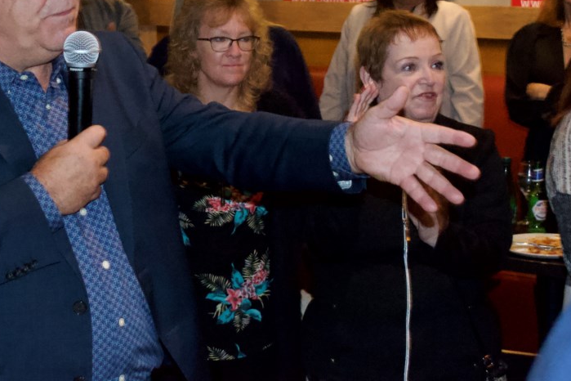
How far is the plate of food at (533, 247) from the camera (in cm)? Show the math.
Opposite edges: (511, 244), (562, 247)
Real span ≈ 19.1 cm
Span in the image = √((562 − 511)² + (247 − 244)²) = 51 px
Focal length ≈ 910 px
Distance from the camera = focal length × real span / span in the image = 910 × 19.1 / 51 = 340.8 cm
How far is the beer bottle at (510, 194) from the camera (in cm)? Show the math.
Opposite edges: (505, 157), (515, 226)
Real span ≈ 28.8 cm
Span in the image = √((515 − 505)² + (226 − 157)²) = 70 px
Distance from the camera = focal length × real span / span in the image = 910 × 28.8 / 70 = 374.4 cm
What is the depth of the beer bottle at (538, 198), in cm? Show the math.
Opposite edges: (536, 164), (538, 232)
Real span ≈ 28.1 cm
Span in the image = √((538 − 536)² + (232 − 164)²) = 68 px
Distance from the camera = focal length × real span / span in the image = 910 × 28.1 / 68 = 376.0 cm
